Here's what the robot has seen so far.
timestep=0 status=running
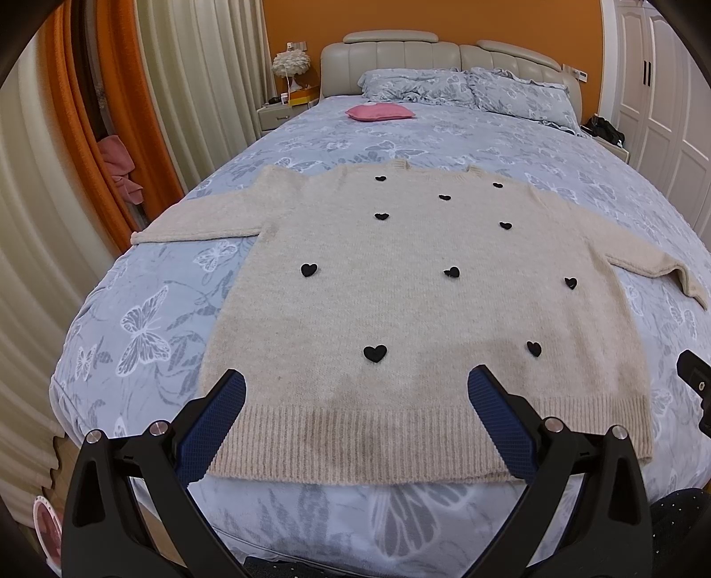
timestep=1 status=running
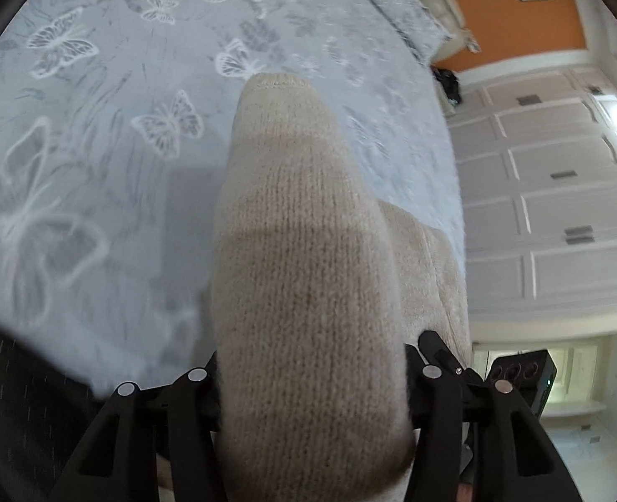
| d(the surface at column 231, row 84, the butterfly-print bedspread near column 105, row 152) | 15.8 cm |
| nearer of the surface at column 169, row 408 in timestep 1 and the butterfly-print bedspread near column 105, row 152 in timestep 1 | The surface at column 169, row 408 in timestep 1 |
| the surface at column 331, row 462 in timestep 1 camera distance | 5.1 cm |
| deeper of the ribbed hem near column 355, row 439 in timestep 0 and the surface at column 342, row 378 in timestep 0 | The surface at column 342, row 378 in timestep 0 |
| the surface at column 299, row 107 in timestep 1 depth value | 12.1 cm |
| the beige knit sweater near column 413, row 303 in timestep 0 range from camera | 26.4 cm |
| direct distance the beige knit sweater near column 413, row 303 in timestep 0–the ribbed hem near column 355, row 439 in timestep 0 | 14.0 cm |
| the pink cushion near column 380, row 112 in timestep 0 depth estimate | 83.6 cm |
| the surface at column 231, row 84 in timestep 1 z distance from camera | 23.4 cm |
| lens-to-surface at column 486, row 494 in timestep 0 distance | 14.3 cm |
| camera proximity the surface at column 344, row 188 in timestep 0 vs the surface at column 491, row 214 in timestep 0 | The surface at column 491, row 214 in timestep 0 |
